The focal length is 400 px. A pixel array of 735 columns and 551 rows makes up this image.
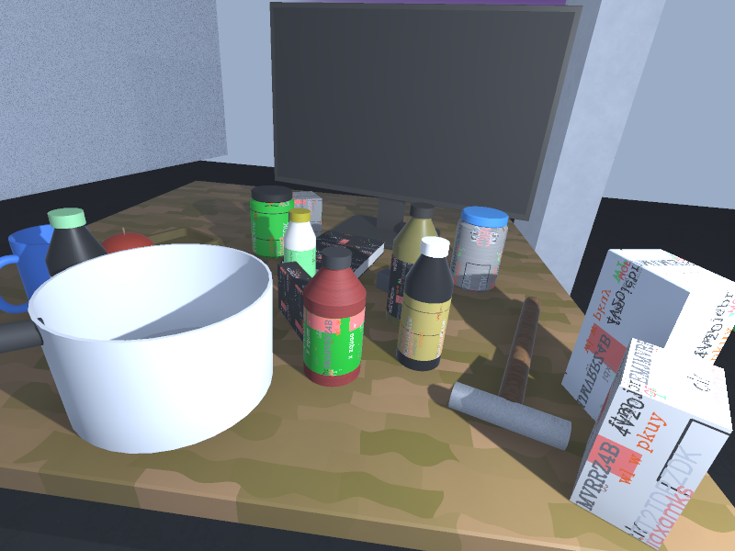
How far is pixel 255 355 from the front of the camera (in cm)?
37.0

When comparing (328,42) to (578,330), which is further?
(328,42)

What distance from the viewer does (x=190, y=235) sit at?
78.5cm

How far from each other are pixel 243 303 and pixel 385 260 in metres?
0.340

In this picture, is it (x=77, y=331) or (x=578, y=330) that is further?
(x=578, y=330)

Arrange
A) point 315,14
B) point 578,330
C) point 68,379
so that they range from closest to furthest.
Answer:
point 68,379
point 578,330
point 315,14

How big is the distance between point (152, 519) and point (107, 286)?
82.0 centimetres

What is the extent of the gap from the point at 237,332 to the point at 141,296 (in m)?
0.197

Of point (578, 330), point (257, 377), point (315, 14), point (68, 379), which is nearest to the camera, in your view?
point (68, 379)

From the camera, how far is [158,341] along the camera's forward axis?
0.294 m

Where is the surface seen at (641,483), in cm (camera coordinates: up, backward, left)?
(-14.9, -28.5, -19.7)

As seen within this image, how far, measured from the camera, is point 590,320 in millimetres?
413

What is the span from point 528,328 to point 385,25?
23.49 inches

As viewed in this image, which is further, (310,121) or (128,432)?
(310,121)

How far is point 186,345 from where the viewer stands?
0.306 m

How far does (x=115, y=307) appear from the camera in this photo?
0.441 metres

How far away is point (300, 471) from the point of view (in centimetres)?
33.2

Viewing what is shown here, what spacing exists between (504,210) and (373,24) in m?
0.428

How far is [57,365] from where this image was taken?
1.015 feet

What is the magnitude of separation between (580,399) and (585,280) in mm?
2318

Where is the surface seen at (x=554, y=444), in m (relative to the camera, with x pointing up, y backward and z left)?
(-0.156, -0.366, -0.172)

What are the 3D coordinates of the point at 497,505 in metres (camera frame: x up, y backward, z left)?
(-0.184, -0.317, -0.104)

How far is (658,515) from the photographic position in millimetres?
285
